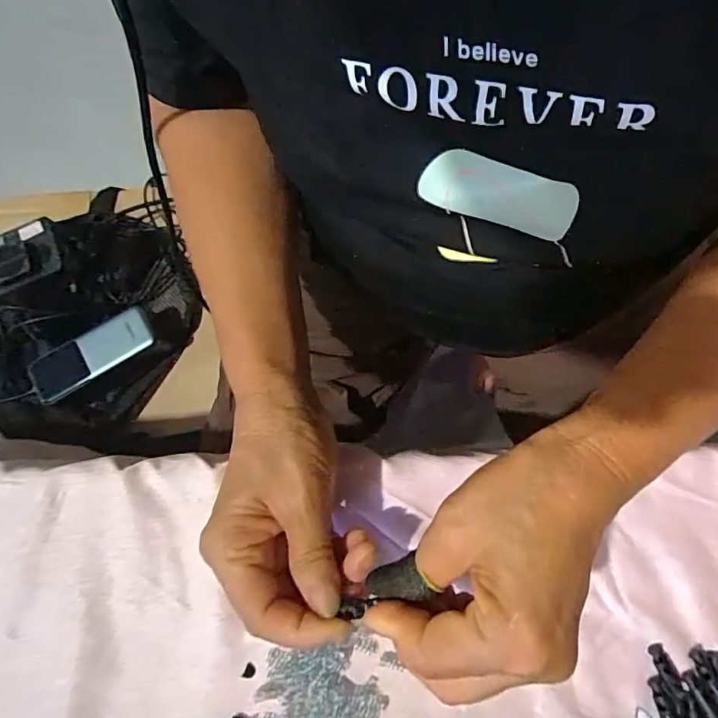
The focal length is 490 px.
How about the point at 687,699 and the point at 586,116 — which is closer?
the point at 586,116

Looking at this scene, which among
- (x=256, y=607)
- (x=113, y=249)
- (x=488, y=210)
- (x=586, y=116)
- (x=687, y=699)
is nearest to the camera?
(x=586, y=116)

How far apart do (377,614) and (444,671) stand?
0.039m

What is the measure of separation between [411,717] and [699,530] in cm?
20.7

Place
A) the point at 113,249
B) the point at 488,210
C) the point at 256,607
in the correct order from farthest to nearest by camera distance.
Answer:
the point at 113,249 > the point at 256,607 > the point at 488,210

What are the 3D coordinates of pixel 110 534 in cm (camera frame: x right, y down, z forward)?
(-14.8, 10.3, 34.1)

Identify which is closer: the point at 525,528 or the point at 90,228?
the point at 525,528

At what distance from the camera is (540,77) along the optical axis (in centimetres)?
16.7

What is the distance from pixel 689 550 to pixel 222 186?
37.7 centimetres

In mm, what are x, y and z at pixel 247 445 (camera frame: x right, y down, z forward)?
(-57, 43, 281)

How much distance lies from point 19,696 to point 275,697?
14.8 cm

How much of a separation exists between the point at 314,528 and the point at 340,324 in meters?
0.211

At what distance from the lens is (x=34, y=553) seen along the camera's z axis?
13.57 inches

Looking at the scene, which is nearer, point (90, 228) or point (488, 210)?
point (488, 210)

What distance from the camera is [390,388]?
0.508 metres

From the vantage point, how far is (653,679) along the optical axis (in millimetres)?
295

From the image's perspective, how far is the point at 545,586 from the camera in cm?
19.8

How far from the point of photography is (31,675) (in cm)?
33.9

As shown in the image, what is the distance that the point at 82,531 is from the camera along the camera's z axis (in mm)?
344

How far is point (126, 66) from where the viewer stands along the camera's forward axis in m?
1.994

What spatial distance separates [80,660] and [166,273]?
38.8 cm

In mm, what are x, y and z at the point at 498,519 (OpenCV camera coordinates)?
(61, 66, 212)

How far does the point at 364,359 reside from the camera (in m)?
0.462
